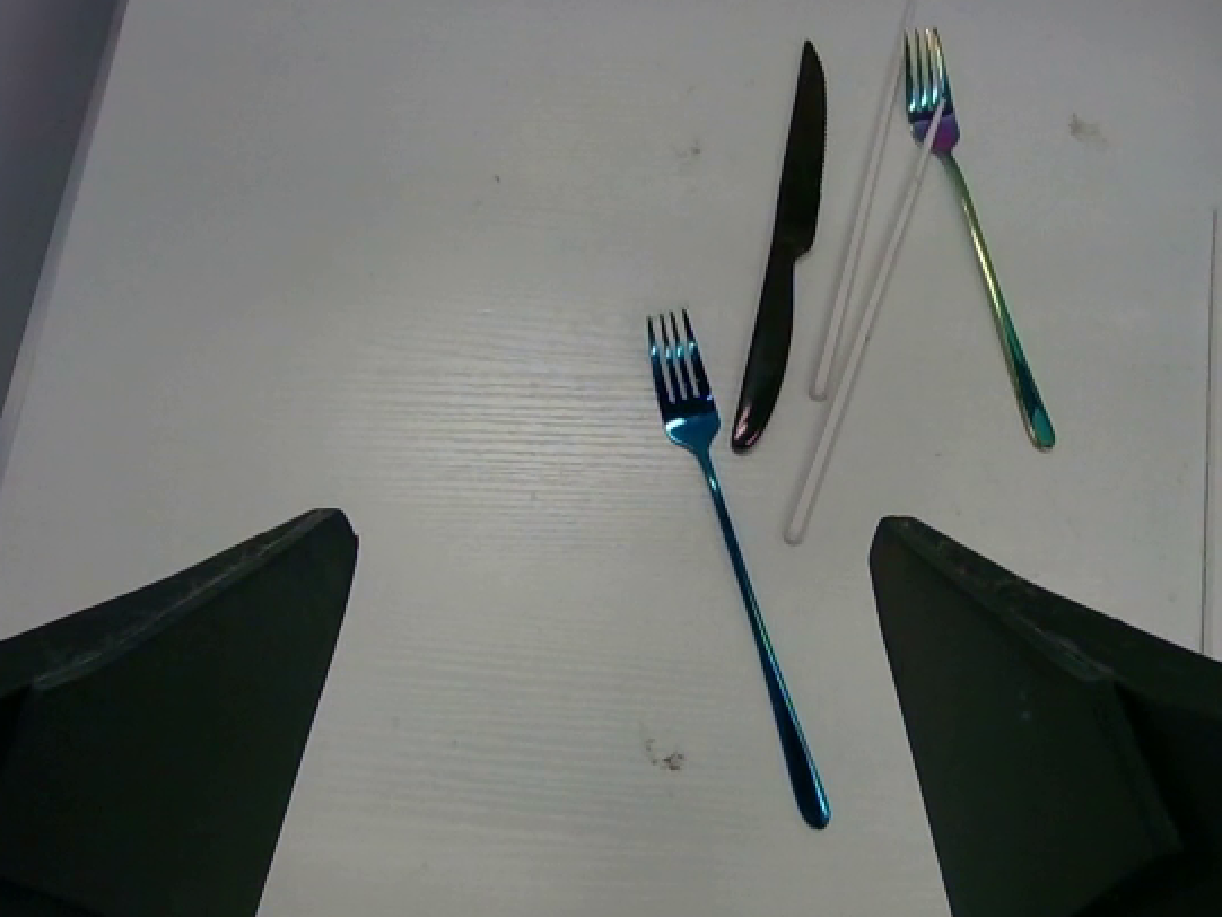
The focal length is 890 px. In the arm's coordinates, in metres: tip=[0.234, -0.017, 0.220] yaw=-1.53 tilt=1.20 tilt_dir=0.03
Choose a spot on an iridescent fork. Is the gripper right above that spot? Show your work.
Iridescent fork: pixel (974, 238)
Spot straight below the gripper: (610, 642)
Gap right in the picture ≈ 0.166 m
Gap up in the picture ≈ 0.184 m
Picture right, in the arm's axes = (cos(yaw), sin(yaw)) = (cos(-1.53), sin(-1.53)) = (0.041, -0.999)
Picture up, in the arm's axes = (-sin(yaw), cos(yaw)) = (0.999, 0.041)
Move = gap right × picture right + gap up × picture up = 0.166 × (0.041, -0.999) + 0.184 × (0.999, 0.041) = (0.191, -0.158) m
New position = tip + move = (0.234, -0.017) + (0.191, -0.158) = (0.425, -0.175) m
Distance to move = √(0.191² + (-0.158)²) = 0.248 m
Lined up (within 0.02 m)? 0.248 ≥ 0.02, so no
